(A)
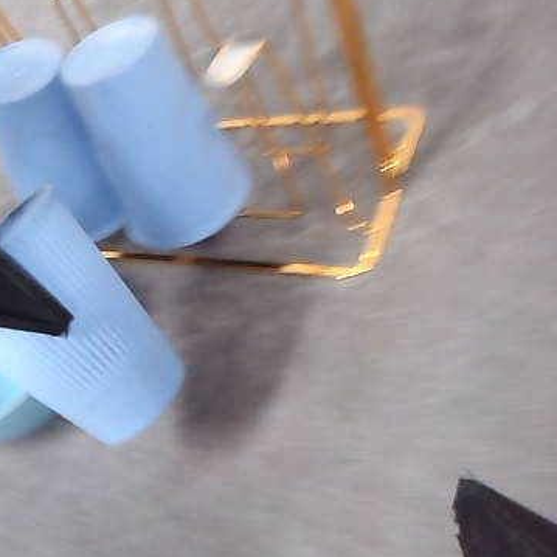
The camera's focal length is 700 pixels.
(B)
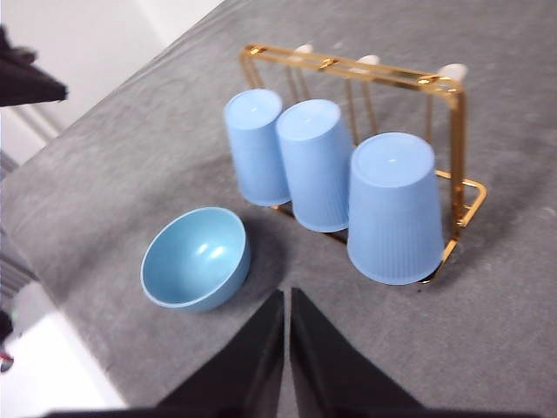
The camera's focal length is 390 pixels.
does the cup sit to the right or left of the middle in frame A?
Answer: left
